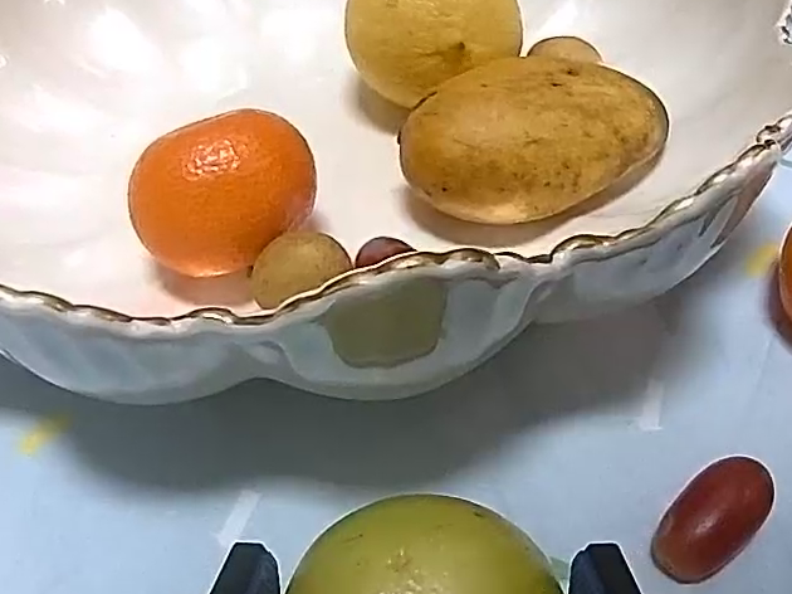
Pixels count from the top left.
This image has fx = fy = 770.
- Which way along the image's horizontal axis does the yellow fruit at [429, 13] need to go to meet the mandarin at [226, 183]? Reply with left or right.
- Left
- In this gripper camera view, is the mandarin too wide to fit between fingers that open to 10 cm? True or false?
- False
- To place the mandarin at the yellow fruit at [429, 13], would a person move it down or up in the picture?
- Up
